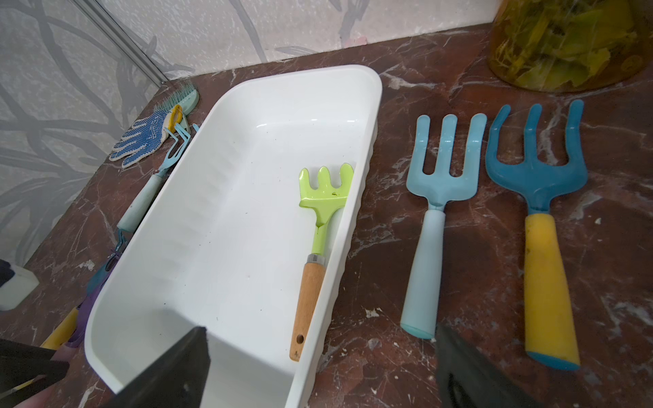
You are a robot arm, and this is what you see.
If I slice the image with a vertical cut through the gripper, which piece, right or left, would not contain the yellow handle near (552,346)?
=> left
From the camera's viewpoint, should the wooden handle near (314,269) be moved left or right to close the sideways gap to the yellow handle near (552,346)?
=> right
If the camera were focused on the wooden handle near (314,269), would switching to the yellow handle near (552,346) mean focusing farther away?
=> no
